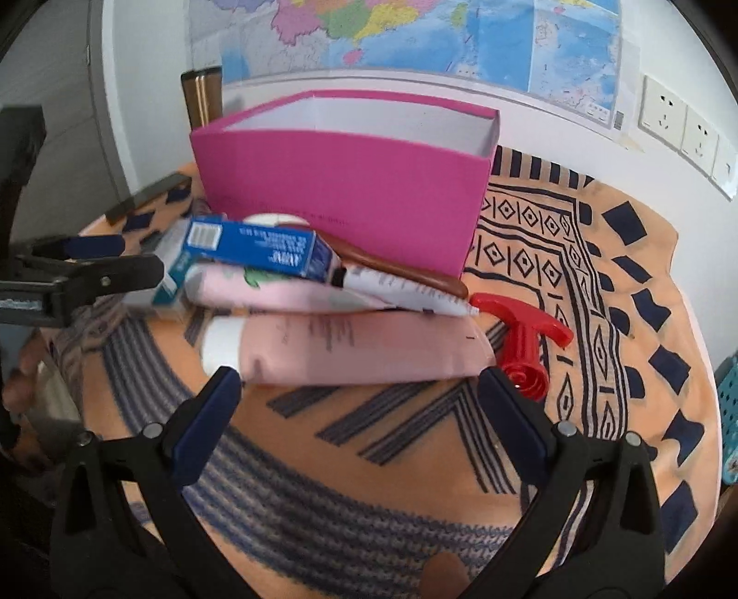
Along the viewing direction, how far away is the point at column 460, row 126? Answer: approximately 12.6 in
Along the viewing direction, how far away is the point at column 570, row 171? Answer: approximately 11.2 in
Along the viewing direction, how far away is the point at column 188, row 190? Answer: approximately 14.3 in
Along the viewing direction, how far away is the point at column 184, row 116? Answer: approximately 24.4 in
Along the viewing direction, how far away is the point at column 251, row 120? Answer: approximately 11.9 in
Along the viewing direction, how far away is the point at column 324, row 302? Answer: approximately 6.2 in
How far off is the point at column 184, row 116 from the point at column 570, row 171? Answer: approximately 37.5 in
Straight-line distance, the point at column 188, row 190 to the point at column 406, row 260? Answer: approximately 14.0 in
